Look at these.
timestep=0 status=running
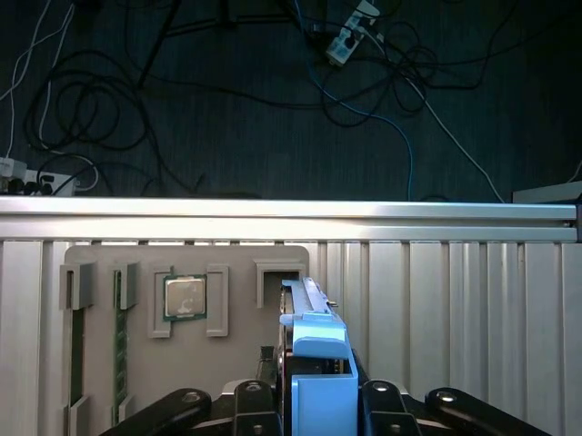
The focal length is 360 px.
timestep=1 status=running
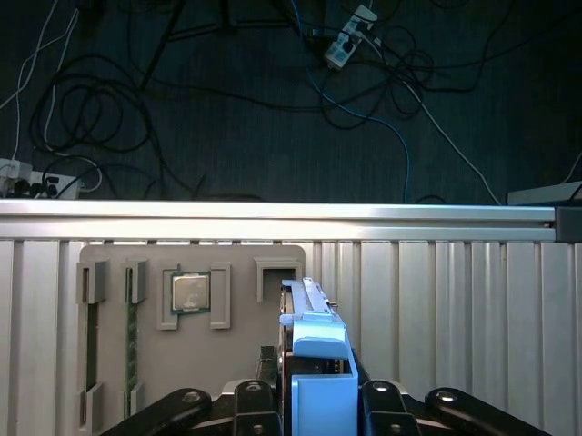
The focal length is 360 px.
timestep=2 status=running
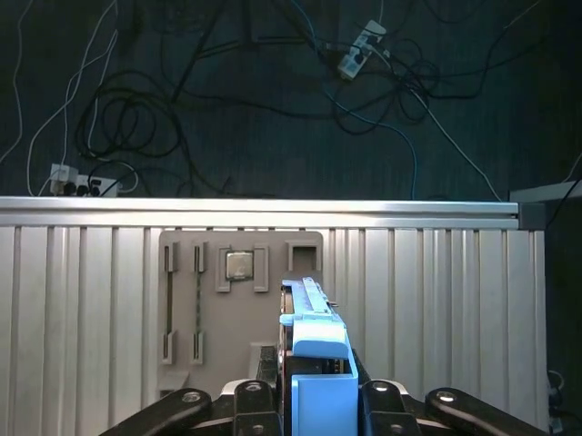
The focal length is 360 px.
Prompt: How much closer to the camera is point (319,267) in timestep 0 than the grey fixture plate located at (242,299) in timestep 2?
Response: 123 mm

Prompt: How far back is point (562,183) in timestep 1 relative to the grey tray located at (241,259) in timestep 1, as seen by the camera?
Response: approx. 947 mm

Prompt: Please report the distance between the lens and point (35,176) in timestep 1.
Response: approx. 1093 mm

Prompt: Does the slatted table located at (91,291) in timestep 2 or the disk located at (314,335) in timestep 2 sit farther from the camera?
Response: the slatted table

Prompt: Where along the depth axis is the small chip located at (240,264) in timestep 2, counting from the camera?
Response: approx. 449 mm

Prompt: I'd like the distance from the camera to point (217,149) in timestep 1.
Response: approx. 1177 mm

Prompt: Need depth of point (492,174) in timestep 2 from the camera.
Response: approx. 1355 mm

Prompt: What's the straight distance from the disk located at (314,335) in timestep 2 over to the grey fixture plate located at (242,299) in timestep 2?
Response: approx. 349 mm

